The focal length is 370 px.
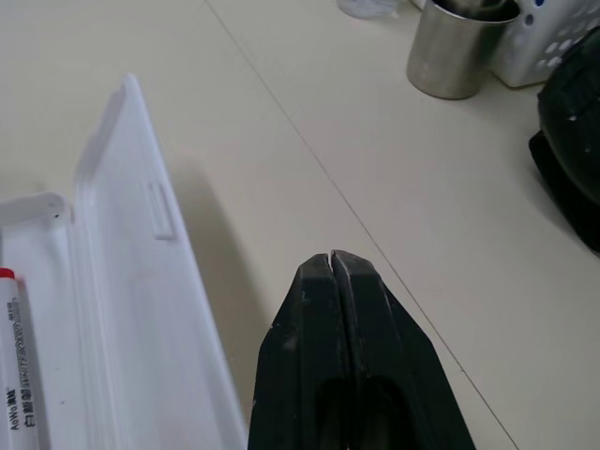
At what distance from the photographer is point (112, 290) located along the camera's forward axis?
18.9cm

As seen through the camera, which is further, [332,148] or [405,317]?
[332,148]

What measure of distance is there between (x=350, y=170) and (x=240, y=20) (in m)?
0.237

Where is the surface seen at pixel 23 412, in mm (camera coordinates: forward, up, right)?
(159, -81, -117)

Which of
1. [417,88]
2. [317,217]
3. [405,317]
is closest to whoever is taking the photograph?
[405,317]

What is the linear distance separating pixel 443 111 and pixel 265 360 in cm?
32.6

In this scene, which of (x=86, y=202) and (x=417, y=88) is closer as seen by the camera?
(x=86, y=202)

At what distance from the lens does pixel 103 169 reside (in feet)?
0.689

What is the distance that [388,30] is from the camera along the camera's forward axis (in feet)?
1.324

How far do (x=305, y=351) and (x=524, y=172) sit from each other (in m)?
0.302

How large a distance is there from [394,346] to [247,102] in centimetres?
28.6

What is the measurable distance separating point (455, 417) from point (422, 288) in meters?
0.179

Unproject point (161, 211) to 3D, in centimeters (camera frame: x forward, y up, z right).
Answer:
(13.6, 0.5, -4.9)

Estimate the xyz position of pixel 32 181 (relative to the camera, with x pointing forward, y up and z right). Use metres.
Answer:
(0.246, 0.030, -0.175)

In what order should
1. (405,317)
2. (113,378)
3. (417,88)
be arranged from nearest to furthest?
(405,317)
(113,378)
(417,88)

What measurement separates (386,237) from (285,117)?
13.4cm

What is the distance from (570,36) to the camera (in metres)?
0.294

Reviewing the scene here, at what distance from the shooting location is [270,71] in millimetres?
343

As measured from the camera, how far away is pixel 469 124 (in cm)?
32.1

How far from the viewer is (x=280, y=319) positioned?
0.072 metres

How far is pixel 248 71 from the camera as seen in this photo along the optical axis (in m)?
0.341

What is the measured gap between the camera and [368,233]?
245 mm
